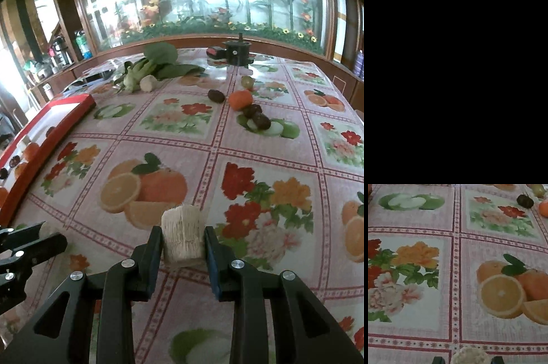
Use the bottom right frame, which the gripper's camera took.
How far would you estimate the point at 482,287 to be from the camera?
17.5 cm

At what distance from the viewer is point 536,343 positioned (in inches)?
5.85

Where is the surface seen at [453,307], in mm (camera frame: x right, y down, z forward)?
(-4, 26, 158)

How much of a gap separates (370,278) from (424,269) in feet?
0.159

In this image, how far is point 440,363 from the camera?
9.9cm

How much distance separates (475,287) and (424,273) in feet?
0.148

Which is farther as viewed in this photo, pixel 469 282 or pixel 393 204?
pixel 393 204

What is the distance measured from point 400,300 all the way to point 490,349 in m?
0.079

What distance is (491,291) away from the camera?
6.88 inches

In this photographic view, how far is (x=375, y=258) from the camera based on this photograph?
178 mm

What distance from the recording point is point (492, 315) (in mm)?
159

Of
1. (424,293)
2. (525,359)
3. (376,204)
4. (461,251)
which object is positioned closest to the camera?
(525,359)

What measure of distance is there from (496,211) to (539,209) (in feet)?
0.243

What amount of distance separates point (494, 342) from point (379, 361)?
85 millimetres

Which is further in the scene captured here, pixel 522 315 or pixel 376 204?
pixel 376 204

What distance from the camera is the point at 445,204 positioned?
0.828ft

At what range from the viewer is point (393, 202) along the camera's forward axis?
242 mm

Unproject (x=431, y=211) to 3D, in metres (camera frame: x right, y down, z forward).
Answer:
(-0.032, -0.078, 0.238)

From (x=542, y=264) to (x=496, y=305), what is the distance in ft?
0.276

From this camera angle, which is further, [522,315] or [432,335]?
[522,315]

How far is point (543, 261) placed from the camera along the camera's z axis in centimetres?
21.5

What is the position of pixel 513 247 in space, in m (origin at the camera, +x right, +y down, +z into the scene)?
(0.061, -0.030, 0.219)

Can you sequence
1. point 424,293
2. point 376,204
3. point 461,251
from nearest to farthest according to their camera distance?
point 424,293 < point 461,251 < point 376,204
